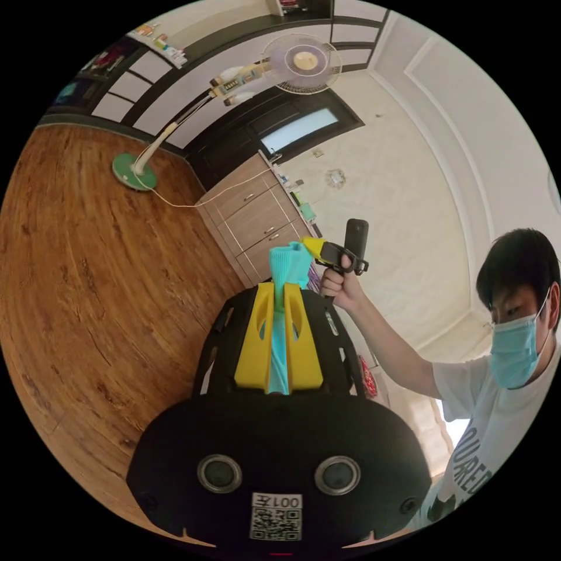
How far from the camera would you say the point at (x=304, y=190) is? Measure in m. I'd say 1.611 meters.
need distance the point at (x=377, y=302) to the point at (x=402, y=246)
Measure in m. I get 0.757 meters.
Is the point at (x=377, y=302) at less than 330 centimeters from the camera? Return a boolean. True
